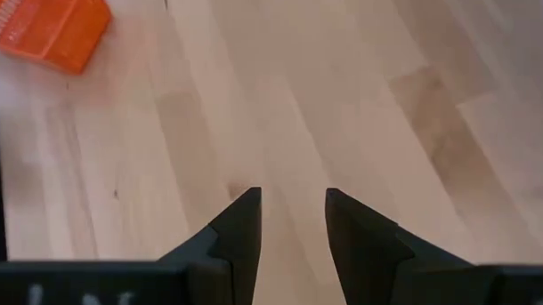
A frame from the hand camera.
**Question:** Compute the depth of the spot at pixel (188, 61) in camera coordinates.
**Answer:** 32.2 cm

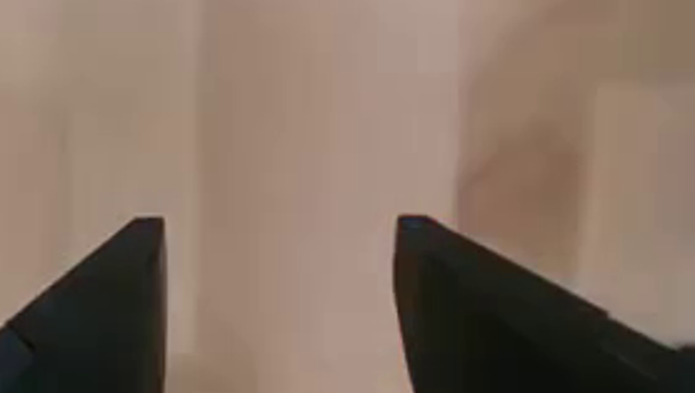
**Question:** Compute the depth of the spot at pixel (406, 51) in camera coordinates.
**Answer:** 29.4 cm

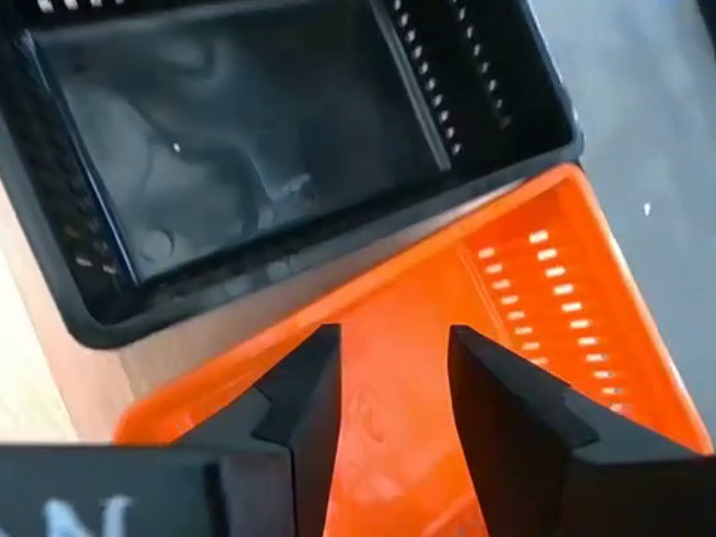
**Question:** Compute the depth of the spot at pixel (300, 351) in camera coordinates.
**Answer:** 8.9 cm

